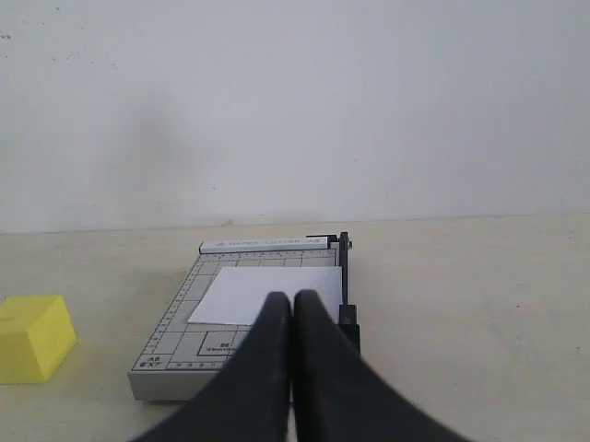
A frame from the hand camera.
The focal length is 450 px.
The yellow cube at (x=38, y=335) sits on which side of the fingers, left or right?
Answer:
left
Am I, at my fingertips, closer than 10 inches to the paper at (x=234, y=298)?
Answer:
no
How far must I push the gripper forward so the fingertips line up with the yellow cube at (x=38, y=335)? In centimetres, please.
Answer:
25.9 centimetres
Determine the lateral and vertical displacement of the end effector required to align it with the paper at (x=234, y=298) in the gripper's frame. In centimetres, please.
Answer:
left by 5.7 centimetres, then down by 18.5 centimetres
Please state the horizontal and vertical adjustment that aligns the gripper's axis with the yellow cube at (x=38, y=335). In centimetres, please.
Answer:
left by 23.5 centimetres, then down by 19.5 centimetres
